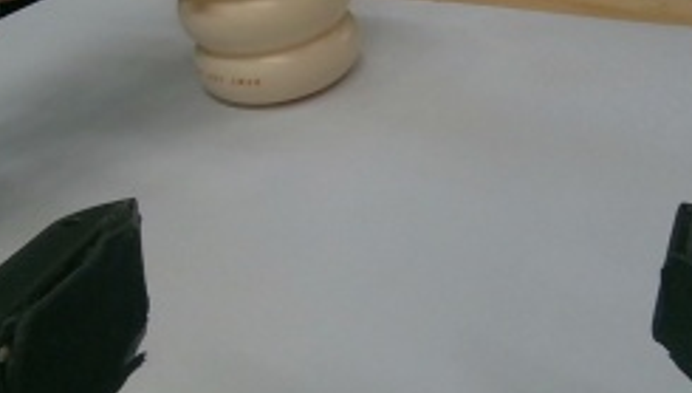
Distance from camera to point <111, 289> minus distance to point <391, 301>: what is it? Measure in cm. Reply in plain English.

About -14.5 centimeters.

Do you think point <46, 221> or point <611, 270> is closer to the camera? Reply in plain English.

Point <611, 270> sits closer.

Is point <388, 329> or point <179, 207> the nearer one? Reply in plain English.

Going with point <388, 329>.

